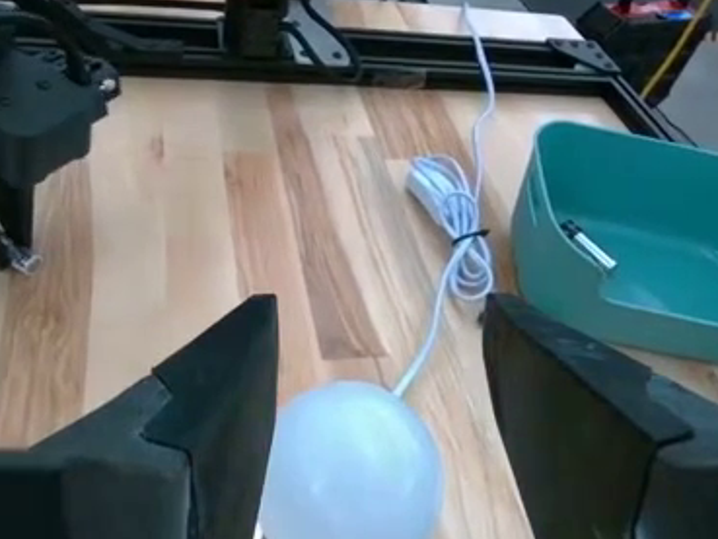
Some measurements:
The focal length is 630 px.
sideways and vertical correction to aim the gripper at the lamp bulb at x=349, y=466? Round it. 0 inches left and 3 inches down
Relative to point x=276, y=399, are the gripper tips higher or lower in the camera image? higher
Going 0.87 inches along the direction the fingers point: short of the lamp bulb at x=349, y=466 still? yes
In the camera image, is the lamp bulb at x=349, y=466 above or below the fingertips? below
